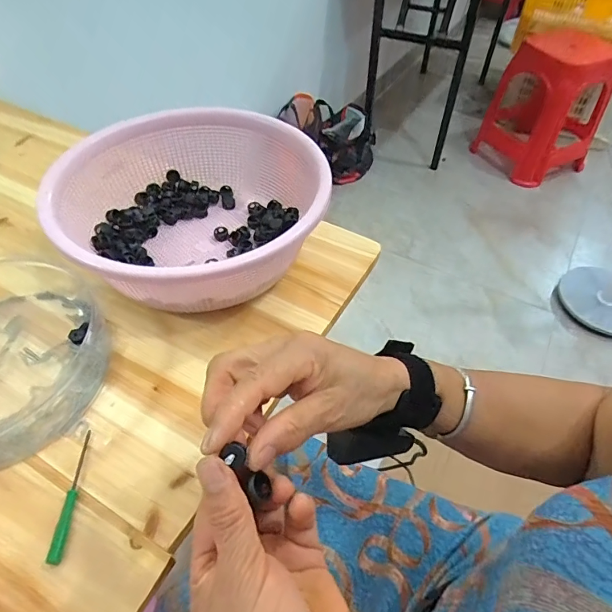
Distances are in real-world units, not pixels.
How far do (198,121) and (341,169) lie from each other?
148.4cm

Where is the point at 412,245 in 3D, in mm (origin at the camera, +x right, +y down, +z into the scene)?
(417, -235, 1715)

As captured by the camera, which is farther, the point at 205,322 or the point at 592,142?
the point at 592,142

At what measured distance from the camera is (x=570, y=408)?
1.125 ft

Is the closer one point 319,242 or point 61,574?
point 61,574

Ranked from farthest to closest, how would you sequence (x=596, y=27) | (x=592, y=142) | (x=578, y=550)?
(x=592, y=142) → (x=596, y=27) → (x=578, y=550)

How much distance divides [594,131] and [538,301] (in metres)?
1.173

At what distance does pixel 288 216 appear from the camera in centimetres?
51.6

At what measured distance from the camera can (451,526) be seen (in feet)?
1.692

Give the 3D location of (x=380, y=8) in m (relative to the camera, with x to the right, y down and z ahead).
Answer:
(0.280, -1.109, 1.640)

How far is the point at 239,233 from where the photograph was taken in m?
0.518

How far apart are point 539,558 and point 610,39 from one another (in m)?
1.864

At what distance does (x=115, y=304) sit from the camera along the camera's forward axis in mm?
466

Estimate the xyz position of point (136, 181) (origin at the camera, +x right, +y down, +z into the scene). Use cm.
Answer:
(-21.2, -15.5, 54.8)

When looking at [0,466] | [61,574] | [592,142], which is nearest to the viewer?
[61,574]

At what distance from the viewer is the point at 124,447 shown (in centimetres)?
36.7

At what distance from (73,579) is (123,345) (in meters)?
0.198

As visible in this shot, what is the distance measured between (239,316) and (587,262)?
5.525 feet

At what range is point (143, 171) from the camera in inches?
21.59

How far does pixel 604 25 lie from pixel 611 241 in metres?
0.790

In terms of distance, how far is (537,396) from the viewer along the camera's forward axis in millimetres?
347

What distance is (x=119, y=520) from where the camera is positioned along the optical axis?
1.090ft
